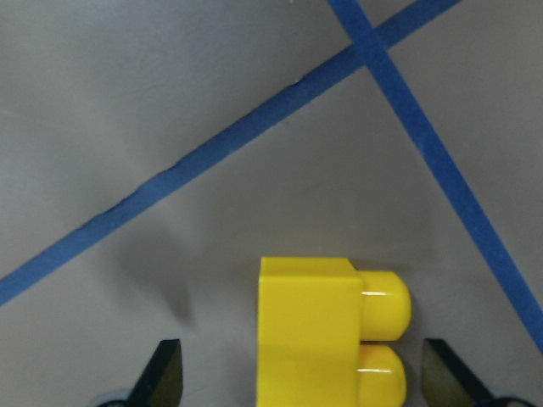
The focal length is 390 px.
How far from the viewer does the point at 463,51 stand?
16.2 centimetres

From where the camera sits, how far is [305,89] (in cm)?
16.4

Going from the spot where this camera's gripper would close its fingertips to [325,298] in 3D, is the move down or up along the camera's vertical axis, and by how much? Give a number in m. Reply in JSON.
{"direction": "up", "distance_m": 0.024}

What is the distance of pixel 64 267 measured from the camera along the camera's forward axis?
0.172 meters

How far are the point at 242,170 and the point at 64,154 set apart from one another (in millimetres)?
76

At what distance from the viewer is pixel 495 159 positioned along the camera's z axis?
167 mm

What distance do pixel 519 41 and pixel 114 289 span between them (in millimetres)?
201

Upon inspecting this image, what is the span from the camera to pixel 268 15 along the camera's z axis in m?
0.161

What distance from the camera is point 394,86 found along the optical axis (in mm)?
164

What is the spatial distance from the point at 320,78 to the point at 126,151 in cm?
8.7

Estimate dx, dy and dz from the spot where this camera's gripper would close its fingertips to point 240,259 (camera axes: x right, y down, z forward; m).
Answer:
(-0.027, -0.034, 0.011)

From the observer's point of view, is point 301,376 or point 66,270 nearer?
point 301,376

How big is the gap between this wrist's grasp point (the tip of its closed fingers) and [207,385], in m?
0.051

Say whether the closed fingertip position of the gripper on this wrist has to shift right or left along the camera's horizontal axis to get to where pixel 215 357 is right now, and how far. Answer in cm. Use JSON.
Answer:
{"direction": "left", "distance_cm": 3.9}

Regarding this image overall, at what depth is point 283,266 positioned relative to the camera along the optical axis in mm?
156

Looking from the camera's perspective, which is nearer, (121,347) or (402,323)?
(402,323)

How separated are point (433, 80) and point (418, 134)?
0.076ft

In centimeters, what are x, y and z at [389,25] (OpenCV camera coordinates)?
(4.7, -7.4, 16.1)

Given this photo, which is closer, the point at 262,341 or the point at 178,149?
the point at 262,341

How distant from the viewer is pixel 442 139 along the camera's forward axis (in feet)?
0.545

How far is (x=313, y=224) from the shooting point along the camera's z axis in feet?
0.557

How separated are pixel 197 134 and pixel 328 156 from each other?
0.056m

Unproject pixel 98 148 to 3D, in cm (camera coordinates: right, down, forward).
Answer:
(-7.4, -2.4, 16.7)

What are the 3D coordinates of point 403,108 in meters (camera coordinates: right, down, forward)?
(0.054, -0.040, 0.165)

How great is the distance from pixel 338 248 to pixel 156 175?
0.084 metres
